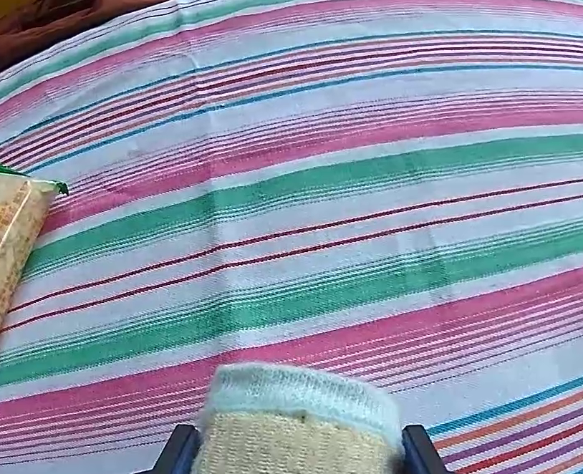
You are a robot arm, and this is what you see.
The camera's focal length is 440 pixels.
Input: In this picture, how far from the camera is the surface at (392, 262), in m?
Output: ~0.148 metres
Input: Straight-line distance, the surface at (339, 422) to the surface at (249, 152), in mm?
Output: ~117 millimetres
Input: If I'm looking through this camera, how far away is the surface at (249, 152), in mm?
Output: ~176 millimetres
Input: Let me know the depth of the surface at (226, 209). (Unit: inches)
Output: ~6.5 inches
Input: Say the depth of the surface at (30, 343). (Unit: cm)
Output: ~14.6 centimetres
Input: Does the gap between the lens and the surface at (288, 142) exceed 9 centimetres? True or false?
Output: true
